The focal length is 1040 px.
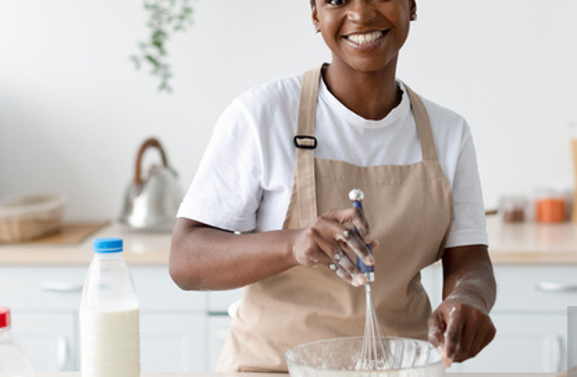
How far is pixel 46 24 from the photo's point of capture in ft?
11.0

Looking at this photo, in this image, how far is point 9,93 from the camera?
341cm

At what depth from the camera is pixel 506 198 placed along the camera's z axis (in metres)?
3.22

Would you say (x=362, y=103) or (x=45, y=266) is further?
(x=45, y=266)

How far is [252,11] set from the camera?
10.8ft

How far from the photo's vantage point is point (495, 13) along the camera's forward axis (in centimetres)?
325

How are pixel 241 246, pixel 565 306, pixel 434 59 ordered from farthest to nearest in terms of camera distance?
1. pixel 434 59
2. pixel 565 306
3. pixel 241 246

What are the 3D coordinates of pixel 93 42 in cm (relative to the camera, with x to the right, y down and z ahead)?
(-62, -47, 336)

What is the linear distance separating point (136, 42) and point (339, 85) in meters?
1.65

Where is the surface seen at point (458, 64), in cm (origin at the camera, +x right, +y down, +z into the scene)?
(54, -39, 327)

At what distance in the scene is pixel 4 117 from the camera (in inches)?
135

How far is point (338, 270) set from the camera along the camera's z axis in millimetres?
1429

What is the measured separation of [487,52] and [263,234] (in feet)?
6.14

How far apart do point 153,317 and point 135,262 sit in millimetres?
167

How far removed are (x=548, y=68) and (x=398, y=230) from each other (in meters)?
1.68

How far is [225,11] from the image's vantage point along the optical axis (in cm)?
330

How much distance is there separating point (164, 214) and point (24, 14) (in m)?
0.83

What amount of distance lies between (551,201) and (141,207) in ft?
4.11

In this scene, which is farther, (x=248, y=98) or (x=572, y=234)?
(x=572, y=234)

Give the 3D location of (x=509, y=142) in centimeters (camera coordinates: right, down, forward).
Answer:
(70, -15, 329)

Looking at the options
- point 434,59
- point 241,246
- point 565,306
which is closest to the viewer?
point 241,246

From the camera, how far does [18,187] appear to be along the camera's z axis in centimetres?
345

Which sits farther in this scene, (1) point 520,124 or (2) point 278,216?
(1) point 520,124
